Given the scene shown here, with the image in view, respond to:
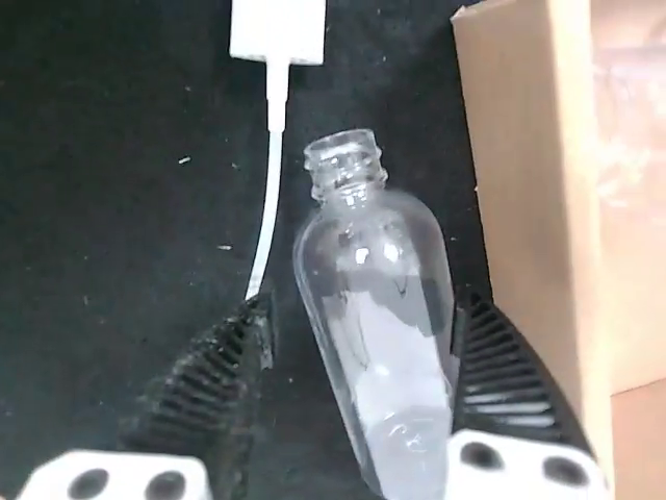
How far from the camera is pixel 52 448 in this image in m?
0.16

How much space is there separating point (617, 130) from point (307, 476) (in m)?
0.16

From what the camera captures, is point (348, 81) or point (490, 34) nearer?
point (490, 34)

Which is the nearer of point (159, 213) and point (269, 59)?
point (269, 59)

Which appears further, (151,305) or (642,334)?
(642,334)

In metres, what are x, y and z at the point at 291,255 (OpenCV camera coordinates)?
(-0.011, 0.003, 0.150)

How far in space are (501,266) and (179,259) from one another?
99mm

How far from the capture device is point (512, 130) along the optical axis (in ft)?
0.38

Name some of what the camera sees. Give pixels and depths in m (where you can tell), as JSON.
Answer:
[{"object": "box wall", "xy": [531, 189], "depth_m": 0.113}, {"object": "clear capless bottle", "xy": [375, 314]}]

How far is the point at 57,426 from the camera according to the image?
161mm

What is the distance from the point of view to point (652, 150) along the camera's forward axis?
0.15 meters

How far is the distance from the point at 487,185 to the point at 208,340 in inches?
3.53

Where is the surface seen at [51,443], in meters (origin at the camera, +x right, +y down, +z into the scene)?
(-0.095, 0.068, 0.163)

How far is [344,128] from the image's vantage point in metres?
0.14

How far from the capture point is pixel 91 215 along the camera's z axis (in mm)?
138

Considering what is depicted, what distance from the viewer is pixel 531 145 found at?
10.8 cm

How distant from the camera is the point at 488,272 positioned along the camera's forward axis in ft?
0.52

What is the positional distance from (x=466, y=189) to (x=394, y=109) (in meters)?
0.04
